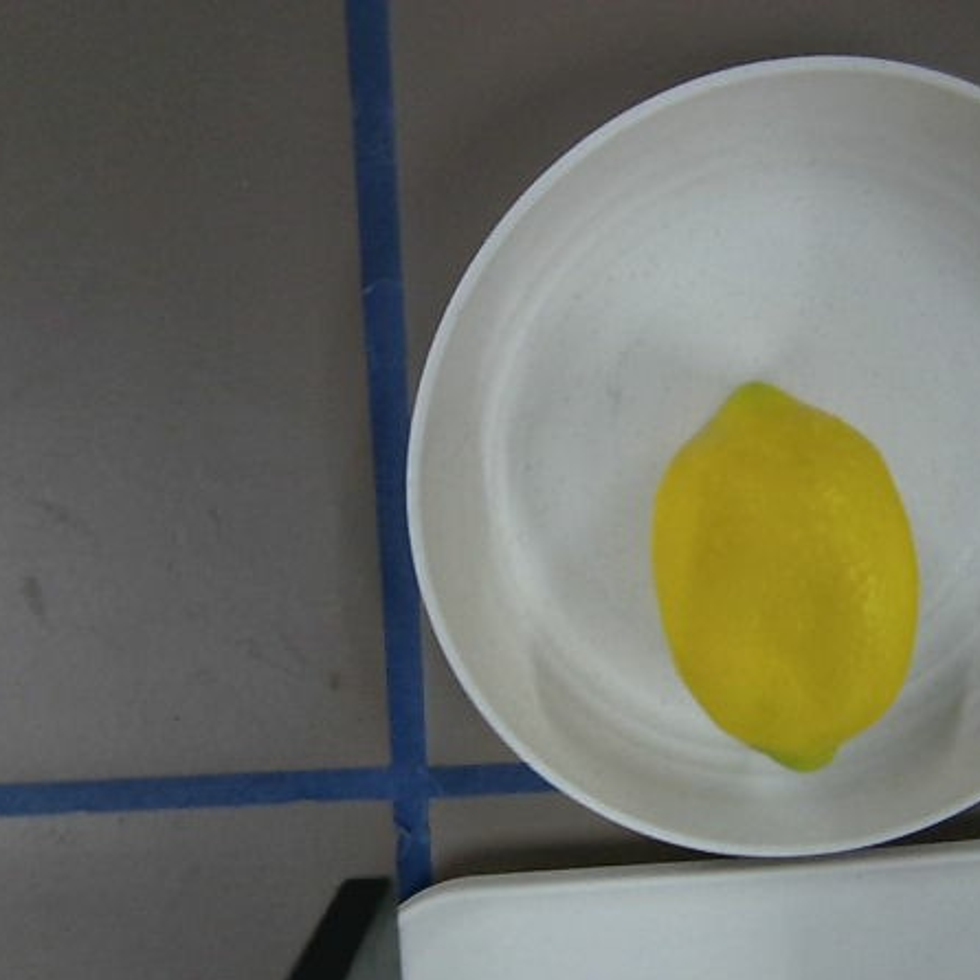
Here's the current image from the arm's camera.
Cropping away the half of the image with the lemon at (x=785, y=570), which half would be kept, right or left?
Left
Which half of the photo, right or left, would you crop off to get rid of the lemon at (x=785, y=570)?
Right
